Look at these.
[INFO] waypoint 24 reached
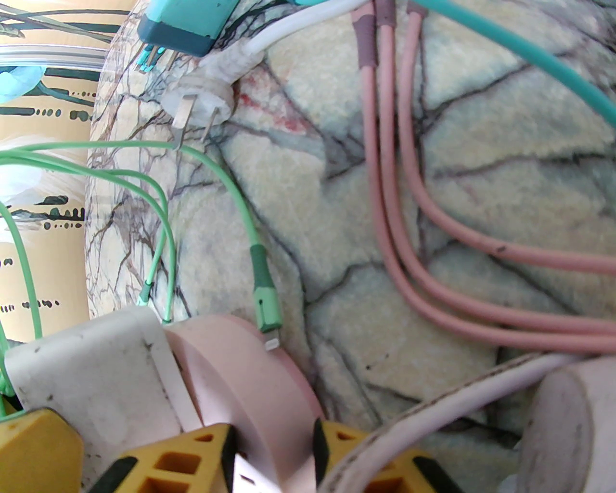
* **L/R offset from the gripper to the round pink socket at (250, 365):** Left by 1.1 centimeters
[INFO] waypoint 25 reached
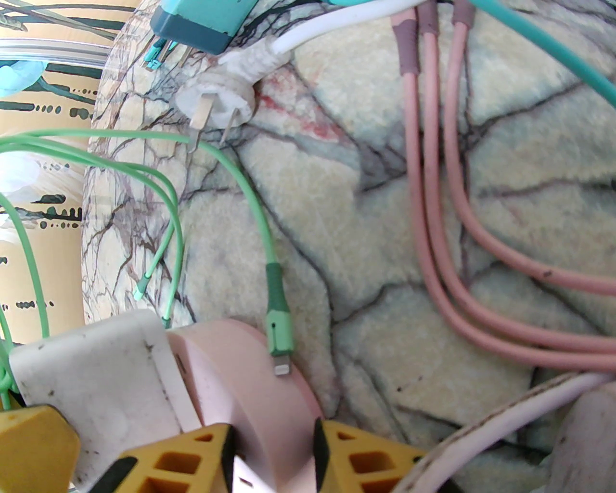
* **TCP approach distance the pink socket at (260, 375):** 1.0 centimeters
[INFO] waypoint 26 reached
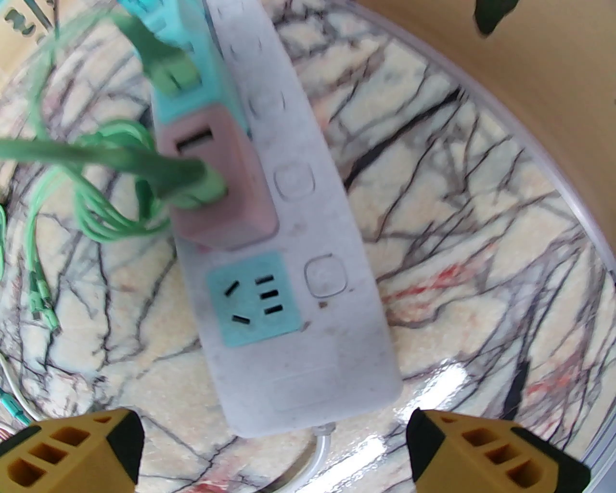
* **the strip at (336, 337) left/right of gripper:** Right
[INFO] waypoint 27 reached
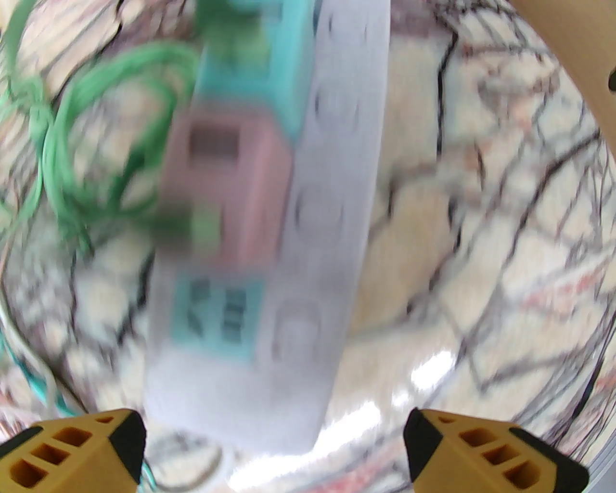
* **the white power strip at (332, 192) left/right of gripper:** Right
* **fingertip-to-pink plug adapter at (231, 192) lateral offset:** Left by 1.3 centimeters
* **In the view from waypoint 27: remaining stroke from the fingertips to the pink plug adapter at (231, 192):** 1.1 centimeters
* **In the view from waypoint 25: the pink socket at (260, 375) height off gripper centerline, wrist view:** Up by 0.5 centimeters
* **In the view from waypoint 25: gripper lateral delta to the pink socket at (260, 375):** Left by 0.8 centimeters
